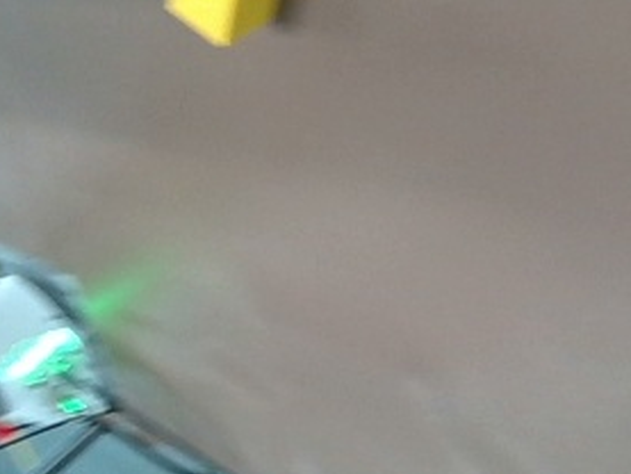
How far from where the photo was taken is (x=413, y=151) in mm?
591

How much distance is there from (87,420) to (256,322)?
1.467 feet

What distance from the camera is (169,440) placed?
3.787 feet

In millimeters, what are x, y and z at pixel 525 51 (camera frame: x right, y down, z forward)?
(120, -106, 490)

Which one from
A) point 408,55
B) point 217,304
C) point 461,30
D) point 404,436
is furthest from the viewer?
point 217,304

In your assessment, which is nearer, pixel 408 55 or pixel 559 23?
pixel 559 23

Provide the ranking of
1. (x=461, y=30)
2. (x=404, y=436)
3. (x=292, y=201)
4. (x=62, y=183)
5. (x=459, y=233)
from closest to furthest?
1. (x=461, y=30)
2. (x=459, y=233)
3. (x=292, y=201)
4. (x=404, y=436)
5. (x=62, y=183)

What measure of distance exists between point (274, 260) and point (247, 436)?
0.31m

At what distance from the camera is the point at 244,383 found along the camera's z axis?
0.94m

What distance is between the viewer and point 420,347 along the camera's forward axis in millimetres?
711

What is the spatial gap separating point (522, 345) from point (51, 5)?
19.13 inches

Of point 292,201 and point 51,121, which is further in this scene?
point 51,121

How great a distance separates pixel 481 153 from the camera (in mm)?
555

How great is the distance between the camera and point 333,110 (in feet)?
2.03

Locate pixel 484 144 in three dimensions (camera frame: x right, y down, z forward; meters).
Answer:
(0.107, -0.058, 0.550)

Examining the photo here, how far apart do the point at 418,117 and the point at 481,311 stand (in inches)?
6.23

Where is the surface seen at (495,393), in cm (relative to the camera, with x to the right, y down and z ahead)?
(14.0, 12.1, 68.4)

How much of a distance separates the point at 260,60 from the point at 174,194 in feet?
0.71

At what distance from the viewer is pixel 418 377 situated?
2.414 ft

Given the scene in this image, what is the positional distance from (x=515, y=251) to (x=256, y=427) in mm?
481

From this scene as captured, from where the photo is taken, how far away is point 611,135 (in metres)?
0.49

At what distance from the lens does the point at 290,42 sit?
0.61m
